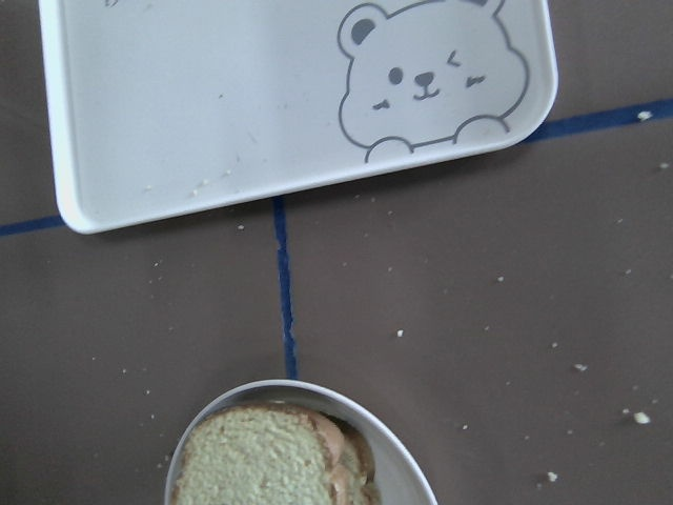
How much distance separates the camera from the spot at pixel <280, 179>?
[a] 334 millimetres [b] 684 millimetres [c] 1398 millimetres [d] 2860 millimetres
Answer:
a
Say how much deeper the spot at pixel <17, 271> sits than the spot at pixel <222, 366>.
[a] 81 millimetres [b] 23 millimetres [c] 43 millimetres
Answer:
a
Is the spot at pixel <628, 336> nearer the camera than the spot at pixel <29, 444> is?
[a] No [b] Yes
Answer:
b
What's the camera's distance to the spot at pixel <341, 220>?
[a] 69 millimetres [b] 32 millimetres [c] 321 millimetres [d] 149 millimetres
Answer:
c
Work out how far the spot at pixel <176, 138> is from the camera's viewpoint.
[a] 108 millimetres [b] 199 millimetres [c] 367 millimetres [d] 674 millimetres
Answer:
c
Distance between the spot at pixel <222, 366> and the spot at pixel <628, 336> please
[a] 261 millimetres [b] 125 millimetres
Answer:
a
